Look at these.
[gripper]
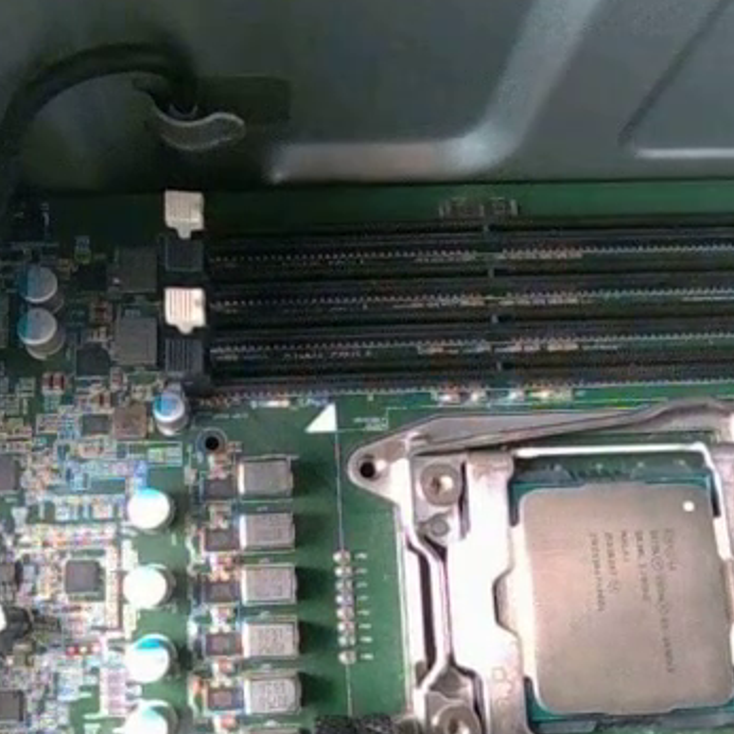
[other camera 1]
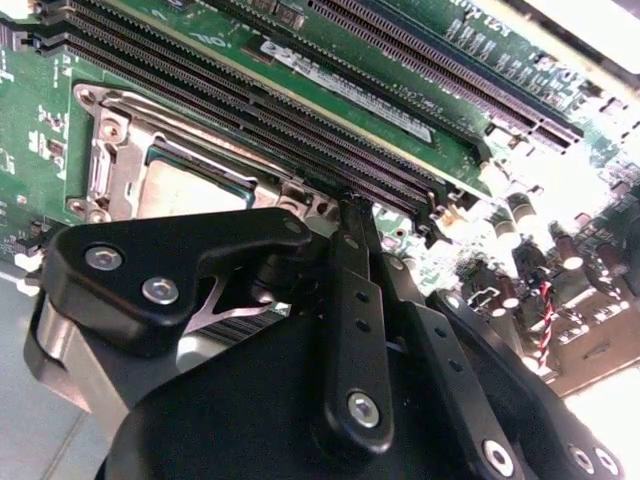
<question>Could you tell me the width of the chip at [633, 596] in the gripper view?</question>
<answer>Maybe 4.3cm.</answer>
